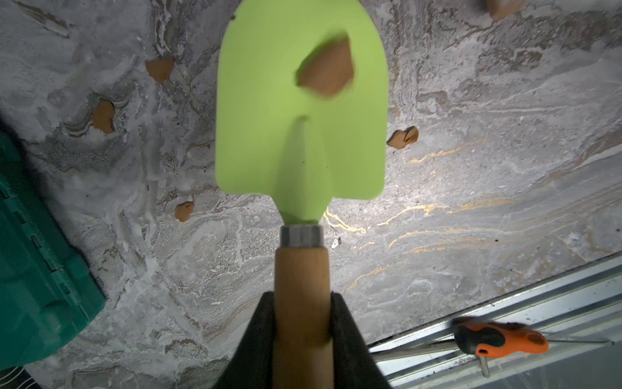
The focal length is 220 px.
Estimate depth: the spot at x=399, y=164. Reply in plain English. Answer: About 20.1 centimetres.
i need the depth for the hand trowel @ x=299, y=134
Reply in plain English. Answer: I'd say 9.2 centimetres.
Check which of the soil @ x=326, y=69 and the spot at x=362, y=342 is farther from the camera. Reply in plain English. Answer: The soil @ x=326, y=69, by depth.
